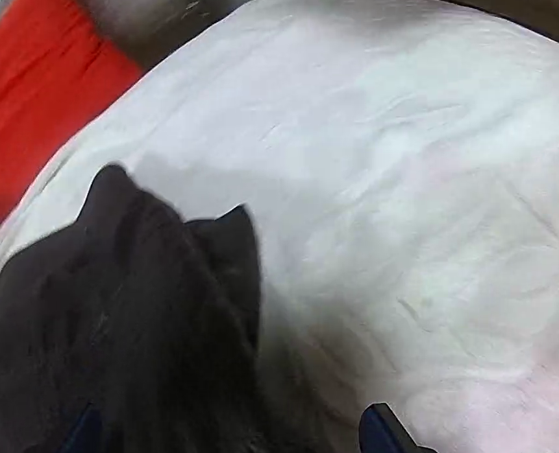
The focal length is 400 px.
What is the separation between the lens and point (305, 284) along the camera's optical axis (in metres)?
0.21

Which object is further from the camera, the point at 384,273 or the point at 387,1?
the point at 387,1

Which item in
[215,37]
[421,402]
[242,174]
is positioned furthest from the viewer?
[215,37]

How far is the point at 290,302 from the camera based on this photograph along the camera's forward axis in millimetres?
209

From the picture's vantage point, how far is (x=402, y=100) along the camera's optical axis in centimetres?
24.8

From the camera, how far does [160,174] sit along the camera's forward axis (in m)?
0.34

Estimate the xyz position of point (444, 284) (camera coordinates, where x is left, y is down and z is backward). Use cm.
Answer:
(-7.6, 2.4, -17.0)

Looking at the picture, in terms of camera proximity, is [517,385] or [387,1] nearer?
[517,385]

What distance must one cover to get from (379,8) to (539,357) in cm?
32.7

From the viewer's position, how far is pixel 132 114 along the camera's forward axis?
471mm

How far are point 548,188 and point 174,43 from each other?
0.83 meters

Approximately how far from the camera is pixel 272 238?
23.6 centimetres

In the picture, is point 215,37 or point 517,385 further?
point 215,37

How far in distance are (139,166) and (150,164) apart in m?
0.02

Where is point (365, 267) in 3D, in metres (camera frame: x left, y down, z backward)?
(-0.043, 0.020, -0.198)

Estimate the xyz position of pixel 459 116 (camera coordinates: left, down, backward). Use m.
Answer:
(-0.109, -0.069, -0.218)

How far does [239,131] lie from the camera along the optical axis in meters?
0.32

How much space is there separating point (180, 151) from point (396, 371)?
0.27 m

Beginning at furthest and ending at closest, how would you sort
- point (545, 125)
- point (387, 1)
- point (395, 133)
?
point (387, 1) > point (395, 133) > point (545, 125)

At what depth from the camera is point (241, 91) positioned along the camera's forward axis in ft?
1.16

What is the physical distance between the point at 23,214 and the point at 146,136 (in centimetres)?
26.1

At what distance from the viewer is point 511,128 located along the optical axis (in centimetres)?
19.6

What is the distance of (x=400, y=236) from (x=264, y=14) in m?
0.38
